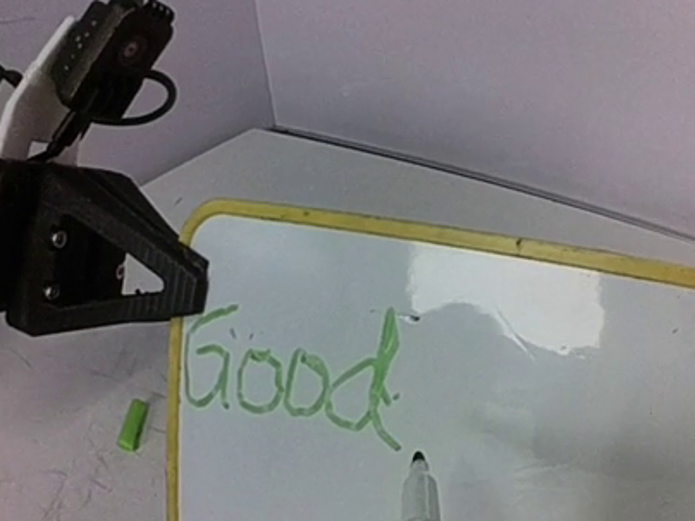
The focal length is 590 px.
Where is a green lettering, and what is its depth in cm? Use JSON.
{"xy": [262, 356], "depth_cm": 19.8}
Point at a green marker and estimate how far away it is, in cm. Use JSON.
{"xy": [140, 408], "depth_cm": 39.1}
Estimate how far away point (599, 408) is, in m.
0.162
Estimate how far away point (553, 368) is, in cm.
16.5
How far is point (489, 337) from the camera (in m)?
0.171
